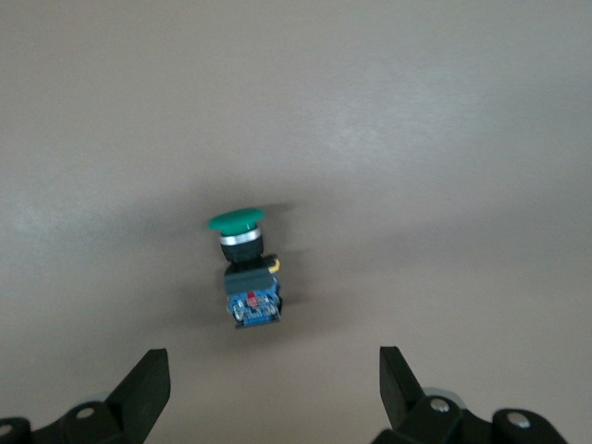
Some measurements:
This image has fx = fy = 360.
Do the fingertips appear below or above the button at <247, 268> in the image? below
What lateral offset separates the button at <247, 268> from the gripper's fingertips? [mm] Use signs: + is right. -21
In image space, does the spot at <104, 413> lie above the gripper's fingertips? no
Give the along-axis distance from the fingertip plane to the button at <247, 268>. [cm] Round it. 7
